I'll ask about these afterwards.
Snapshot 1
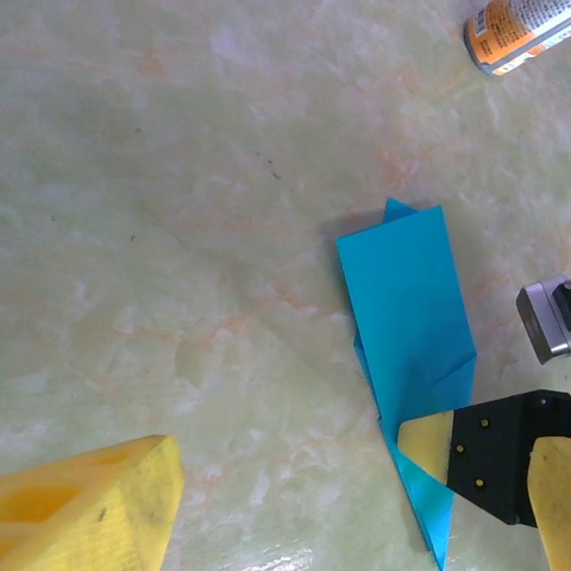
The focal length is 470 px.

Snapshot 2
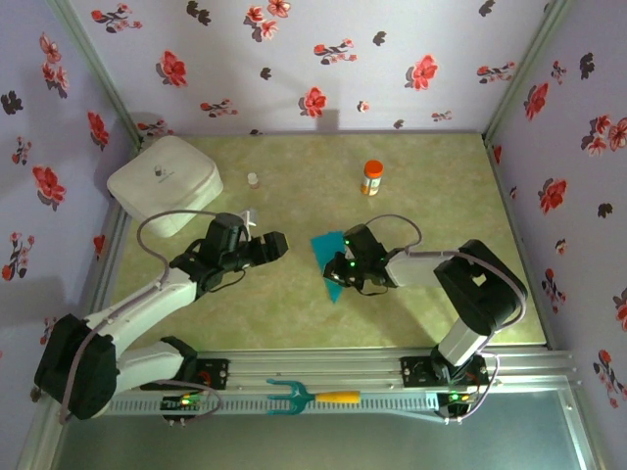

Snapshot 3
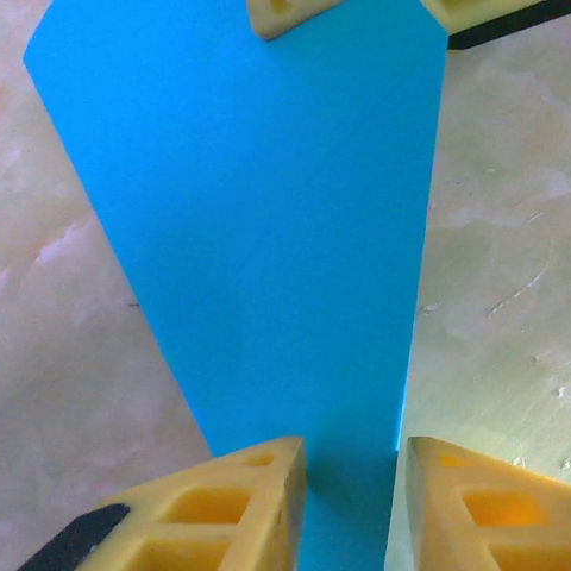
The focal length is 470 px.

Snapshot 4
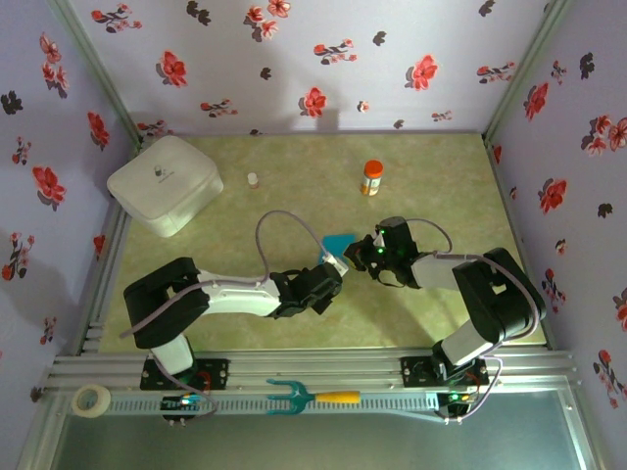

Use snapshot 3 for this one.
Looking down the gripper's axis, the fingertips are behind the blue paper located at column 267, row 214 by 1.1 in.
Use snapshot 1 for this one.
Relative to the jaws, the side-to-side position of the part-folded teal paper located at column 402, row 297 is 1.0 in to the right.
